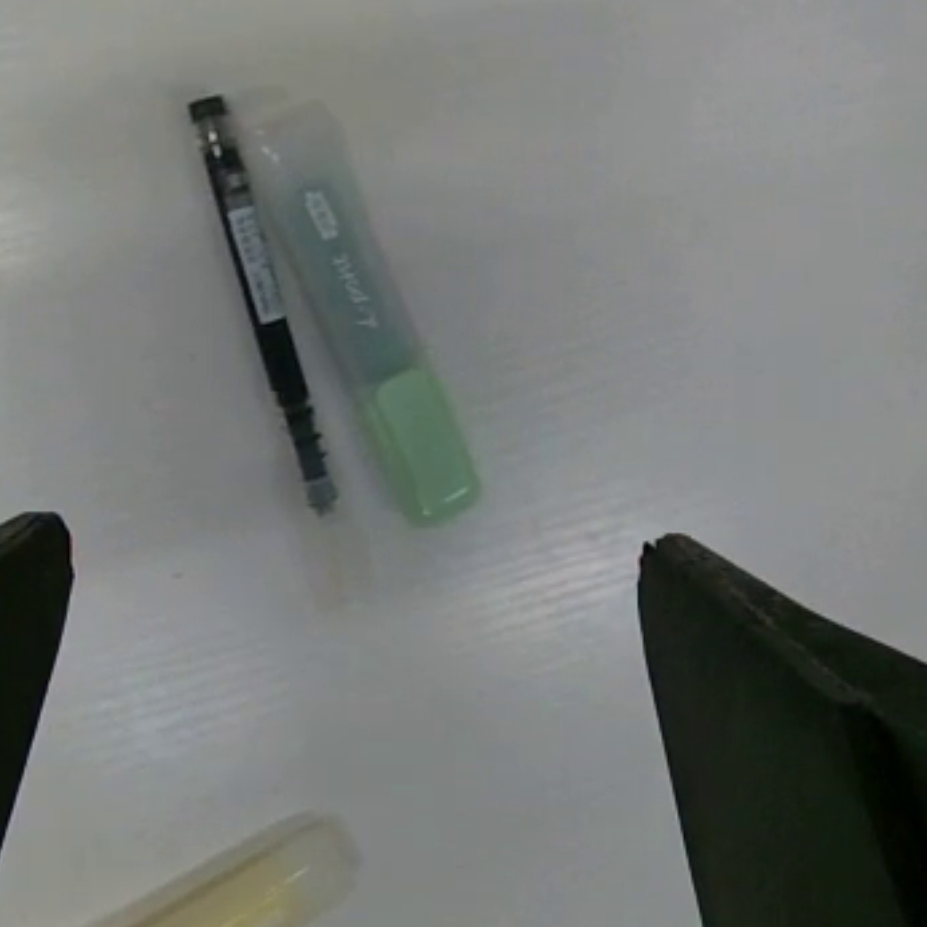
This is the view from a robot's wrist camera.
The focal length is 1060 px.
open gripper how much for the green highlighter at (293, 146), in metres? 0.023 m
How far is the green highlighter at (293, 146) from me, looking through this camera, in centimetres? 27.3 cm
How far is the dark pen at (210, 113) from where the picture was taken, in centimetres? 26.3 cm
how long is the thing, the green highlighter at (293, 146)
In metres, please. 0.119 m
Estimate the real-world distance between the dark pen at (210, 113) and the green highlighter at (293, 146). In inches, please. 0.9 in
